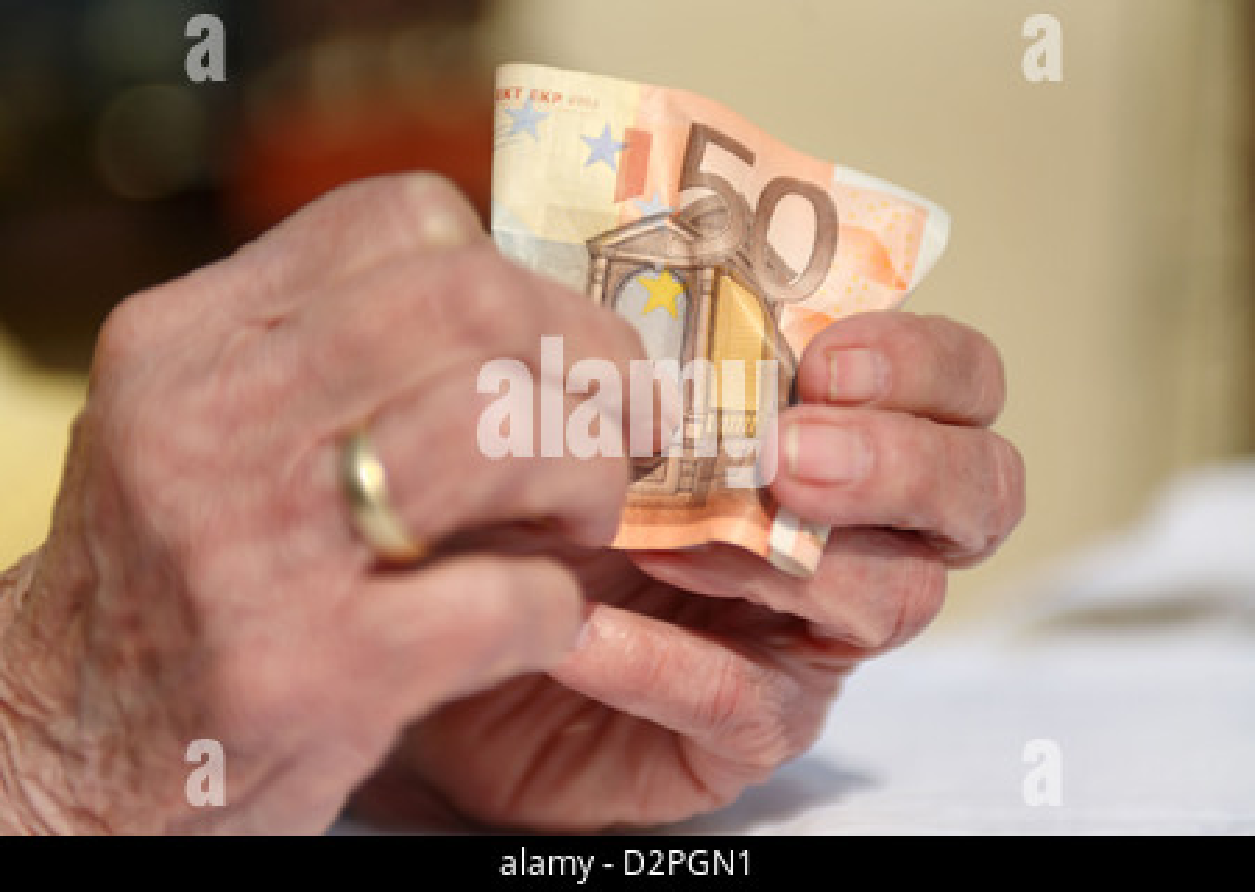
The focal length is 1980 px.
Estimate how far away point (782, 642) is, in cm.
37.2
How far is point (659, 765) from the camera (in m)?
0.39
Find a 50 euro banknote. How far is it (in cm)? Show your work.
Pixel: (698, 277)
Opposite edges: (598, 76), (826, 539)
Span in the image = sqrt((826 - 598)^2 + (539 - 76)^2) = 516 px
Real span: about 9.1 cm
Distance = focal length * real span / span in the image = 1980 * 9.1 / 516 = 34.9 cm
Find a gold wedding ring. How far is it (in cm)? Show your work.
Pixel: (375, 503)
Opposite edges: (350, 439), (400, 561)
Span in the image = sqrt((400 - 350)^2 + (561 - 439)^2) = 132 px
Real span: about 1.8 cm
Distance = focal length * real span / span in the image = 1980 * 1.8 / 132 = 27.0 cm
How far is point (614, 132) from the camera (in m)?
0.35
